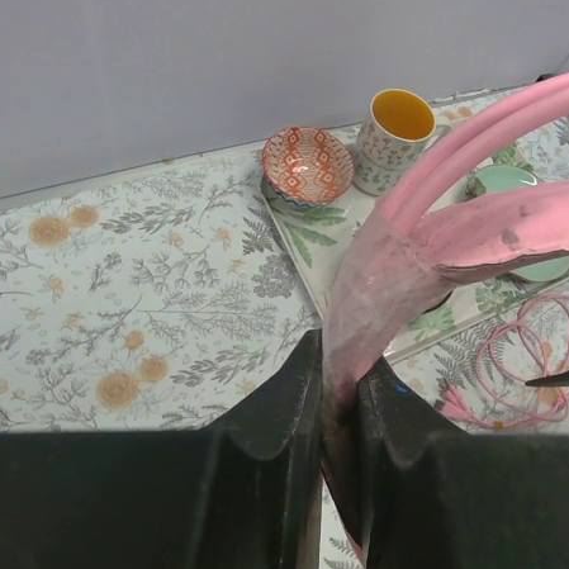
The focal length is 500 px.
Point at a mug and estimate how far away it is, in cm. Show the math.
Pixel: (401, 129)
Opposite edges: (356, 167), (423, 102)
Size in the image = sqrt((423 - 356)**2 + (167 - 102)**2) = 93 px
True size ~ 12.0 cm
Depth = focal length * true size / size in the image = 500 * 12.0 / 93 = 64.5 cm
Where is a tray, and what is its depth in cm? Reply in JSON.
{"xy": [317, 235], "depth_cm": 65.5}
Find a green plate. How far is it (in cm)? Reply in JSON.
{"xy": [497, 178], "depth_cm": 76.8}
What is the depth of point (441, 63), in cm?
76.4
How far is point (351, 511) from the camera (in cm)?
10.9
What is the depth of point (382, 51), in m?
0.672
